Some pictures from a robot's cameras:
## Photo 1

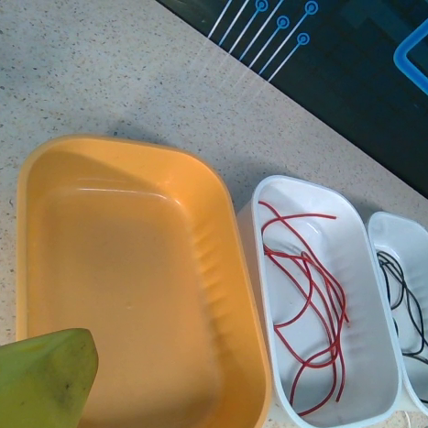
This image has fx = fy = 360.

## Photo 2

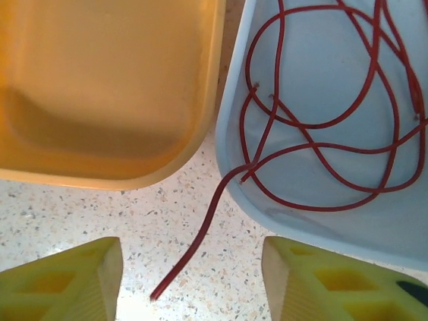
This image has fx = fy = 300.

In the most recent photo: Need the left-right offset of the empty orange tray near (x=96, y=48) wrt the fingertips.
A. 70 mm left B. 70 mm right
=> A.
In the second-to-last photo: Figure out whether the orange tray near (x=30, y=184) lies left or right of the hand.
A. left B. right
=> A.
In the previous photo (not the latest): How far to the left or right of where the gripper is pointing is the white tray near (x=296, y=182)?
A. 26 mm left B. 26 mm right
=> B.
